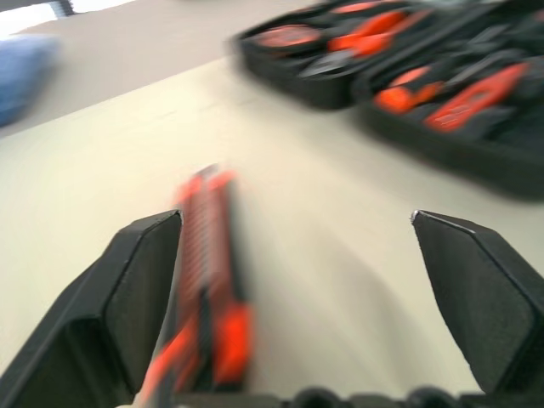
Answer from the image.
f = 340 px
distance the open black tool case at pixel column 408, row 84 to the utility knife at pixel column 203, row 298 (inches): 7.3
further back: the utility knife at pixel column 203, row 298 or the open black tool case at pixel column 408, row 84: open black tool case
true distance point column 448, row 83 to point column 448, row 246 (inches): 7.3
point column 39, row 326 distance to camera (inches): 2.3
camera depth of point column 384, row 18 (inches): 11.4
